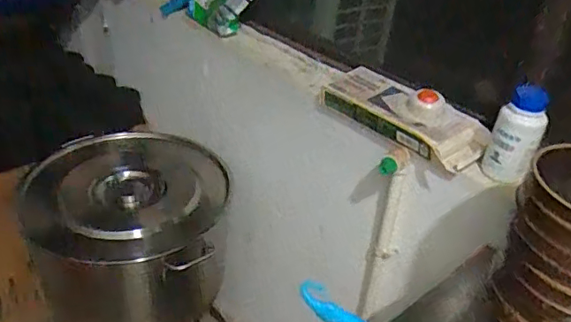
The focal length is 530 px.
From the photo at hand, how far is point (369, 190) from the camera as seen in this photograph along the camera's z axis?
1.058 m

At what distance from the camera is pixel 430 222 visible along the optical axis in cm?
95.3

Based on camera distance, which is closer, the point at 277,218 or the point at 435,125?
the point at 435,125

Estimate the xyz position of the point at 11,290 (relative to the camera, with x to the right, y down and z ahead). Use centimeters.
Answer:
(-73.5, 34.8, 143.4)

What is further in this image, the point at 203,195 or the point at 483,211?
the point at 203,195

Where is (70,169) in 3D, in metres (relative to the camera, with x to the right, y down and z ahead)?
(-0.481, 0.019, 1.193)

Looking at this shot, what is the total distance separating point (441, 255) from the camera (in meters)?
0.971

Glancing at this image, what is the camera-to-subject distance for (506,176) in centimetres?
83.2

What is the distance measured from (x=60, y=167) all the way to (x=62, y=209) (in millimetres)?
94

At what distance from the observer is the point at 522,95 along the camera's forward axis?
2.510 ft

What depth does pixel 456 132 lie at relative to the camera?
0.894 meters

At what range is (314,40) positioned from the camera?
1506mm

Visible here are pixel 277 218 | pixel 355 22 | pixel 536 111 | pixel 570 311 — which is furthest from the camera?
pixel 355 22

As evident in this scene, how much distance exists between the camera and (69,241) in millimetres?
1129

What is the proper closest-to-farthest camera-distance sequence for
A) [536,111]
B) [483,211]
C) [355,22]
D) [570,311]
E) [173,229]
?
[570,311] < [536,111] < [483,211] < [173,229] < [355,22]

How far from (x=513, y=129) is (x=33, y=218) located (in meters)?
1.042

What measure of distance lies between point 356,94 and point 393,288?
0.389 metres

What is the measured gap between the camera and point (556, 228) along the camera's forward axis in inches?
23.90

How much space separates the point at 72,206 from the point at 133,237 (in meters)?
0.235

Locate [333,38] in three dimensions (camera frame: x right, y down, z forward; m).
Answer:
(0.140, -0.356, 1.553)

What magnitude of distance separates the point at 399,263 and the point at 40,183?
801 mm

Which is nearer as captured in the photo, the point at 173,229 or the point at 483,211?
the point at 483,211

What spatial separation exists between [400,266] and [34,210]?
833mm
